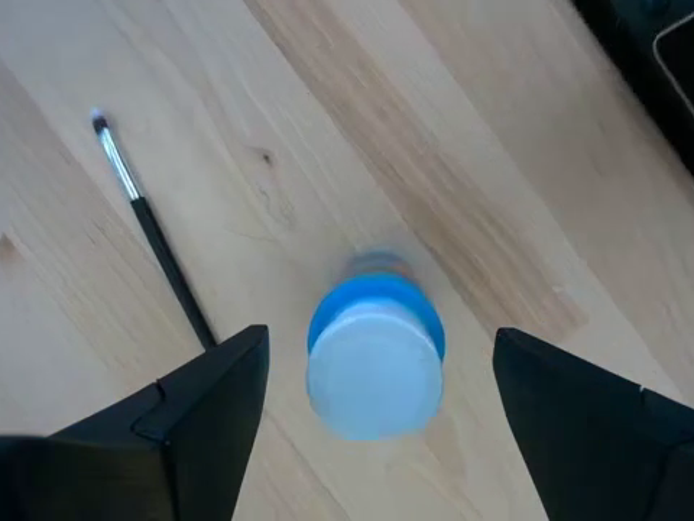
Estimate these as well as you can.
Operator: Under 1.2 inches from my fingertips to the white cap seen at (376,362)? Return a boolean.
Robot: True
